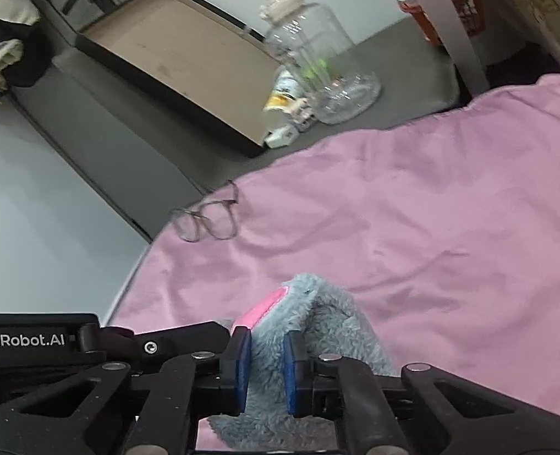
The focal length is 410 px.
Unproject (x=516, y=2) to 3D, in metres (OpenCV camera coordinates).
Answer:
(0.411, -0.391, 0.546)

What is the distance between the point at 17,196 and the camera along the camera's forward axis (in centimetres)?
127.2

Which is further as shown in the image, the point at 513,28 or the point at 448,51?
the point at 513,28

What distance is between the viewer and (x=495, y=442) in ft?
0.179

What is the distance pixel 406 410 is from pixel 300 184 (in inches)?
15.74

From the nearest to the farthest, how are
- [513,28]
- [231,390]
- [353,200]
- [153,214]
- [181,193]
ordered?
[231,390], [353,200], [513,28], [181,193], [153,214]

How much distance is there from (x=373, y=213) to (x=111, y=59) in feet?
1.811

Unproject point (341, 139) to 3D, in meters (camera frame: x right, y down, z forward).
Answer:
(0.072, -0.102, 0.467)

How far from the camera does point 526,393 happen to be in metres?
0.182

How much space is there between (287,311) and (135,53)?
69.8cm

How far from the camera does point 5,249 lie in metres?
1.201

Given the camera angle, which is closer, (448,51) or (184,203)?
(448,51)

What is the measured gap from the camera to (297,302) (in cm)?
14.0

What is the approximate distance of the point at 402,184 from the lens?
1.178ft

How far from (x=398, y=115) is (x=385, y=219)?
0.234 m

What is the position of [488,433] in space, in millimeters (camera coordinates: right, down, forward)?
(36, 35, 57)

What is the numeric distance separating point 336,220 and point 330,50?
0.303 metres

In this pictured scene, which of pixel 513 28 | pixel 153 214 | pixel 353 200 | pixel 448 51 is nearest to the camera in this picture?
pixel 353 200

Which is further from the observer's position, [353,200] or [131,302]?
[131,302]

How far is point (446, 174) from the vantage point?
33.5cm

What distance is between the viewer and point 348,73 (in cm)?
58.2

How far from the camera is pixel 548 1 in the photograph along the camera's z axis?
19.59 inches

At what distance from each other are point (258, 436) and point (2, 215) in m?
1.452
